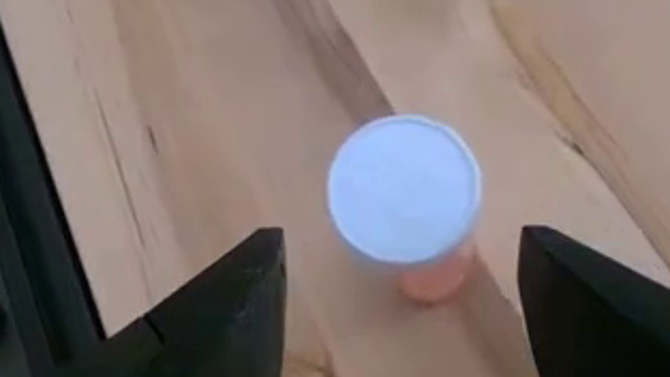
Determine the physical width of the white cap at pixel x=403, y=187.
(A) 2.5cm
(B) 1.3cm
(A) 2.5cm
